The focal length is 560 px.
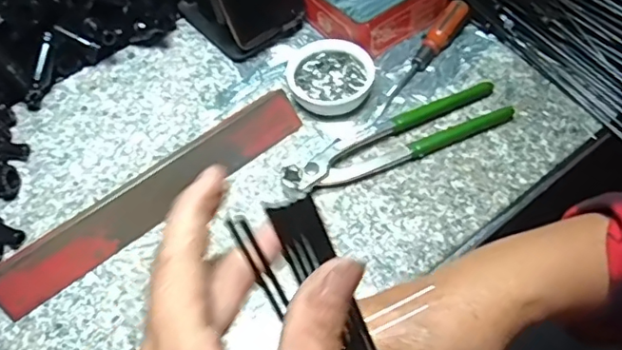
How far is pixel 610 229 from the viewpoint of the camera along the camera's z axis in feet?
0.988

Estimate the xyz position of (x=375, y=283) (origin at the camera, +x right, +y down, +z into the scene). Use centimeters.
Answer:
(4.5, 7.7, 39.3)

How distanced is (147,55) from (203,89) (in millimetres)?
76

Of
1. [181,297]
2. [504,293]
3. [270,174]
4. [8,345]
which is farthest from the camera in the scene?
[270,174]

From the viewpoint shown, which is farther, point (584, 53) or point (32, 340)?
point (584, 53)

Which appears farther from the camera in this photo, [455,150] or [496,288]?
[455,150]

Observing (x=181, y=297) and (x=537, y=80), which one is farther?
(x=537, y=80)

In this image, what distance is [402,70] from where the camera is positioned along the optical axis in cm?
50.5

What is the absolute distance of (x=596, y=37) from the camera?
491 millimetres

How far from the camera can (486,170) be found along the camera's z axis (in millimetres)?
442

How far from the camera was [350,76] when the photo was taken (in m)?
0.487

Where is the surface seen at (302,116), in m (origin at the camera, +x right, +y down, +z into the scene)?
(-0.007, -0.050, 0.477)

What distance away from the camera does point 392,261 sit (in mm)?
401

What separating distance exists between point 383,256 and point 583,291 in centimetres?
14.7

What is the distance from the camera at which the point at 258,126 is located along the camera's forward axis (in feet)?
1.513

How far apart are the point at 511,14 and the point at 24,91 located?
44.4cm

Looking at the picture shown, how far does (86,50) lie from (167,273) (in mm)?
422

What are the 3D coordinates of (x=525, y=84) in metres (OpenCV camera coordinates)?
(0.189, -0.080, 0.493)

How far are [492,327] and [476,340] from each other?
0.43 inches

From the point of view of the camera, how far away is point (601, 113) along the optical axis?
46.8 centimetres

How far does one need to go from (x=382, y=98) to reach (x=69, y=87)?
0.289 meters

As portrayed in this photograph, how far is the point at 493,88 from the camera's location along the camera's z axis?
1.596 feet

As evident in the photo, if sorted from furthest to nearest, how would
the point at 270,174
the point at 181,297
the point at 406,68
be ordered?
the point at 406,68 > the point at 270,174 > the point at 181,297
